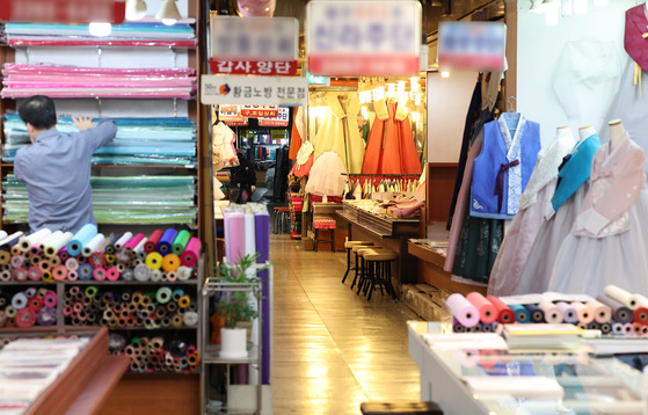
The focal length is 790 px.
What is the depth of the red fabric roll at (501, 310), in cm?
342.6
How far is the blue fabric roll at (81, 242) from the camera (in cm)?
432.8
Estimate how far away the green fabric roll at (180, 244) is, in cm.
435.9
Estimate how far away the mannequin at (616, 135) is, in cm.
529.7
